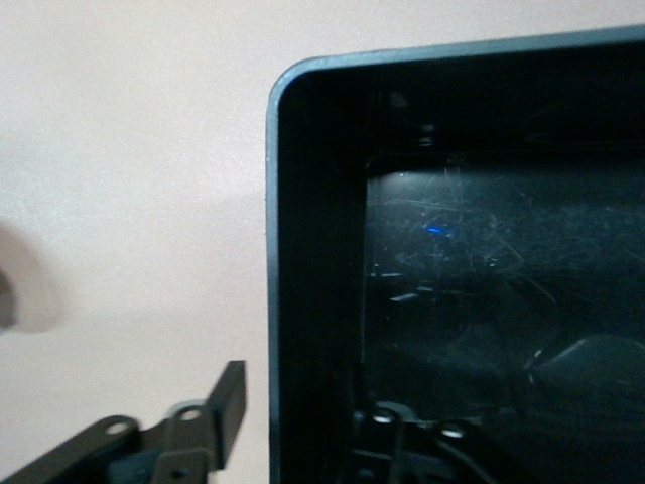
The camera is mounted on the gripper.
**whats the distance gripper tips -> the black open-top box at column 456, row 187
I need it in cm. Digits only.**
12.0

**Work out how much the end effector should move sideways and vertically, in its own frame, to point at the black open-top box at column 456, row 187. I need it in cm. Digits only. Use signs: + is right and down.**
[7.7, -8.4]

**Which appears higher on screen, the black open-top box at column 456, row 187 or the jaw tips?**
the black open-top box at column 456, row 187

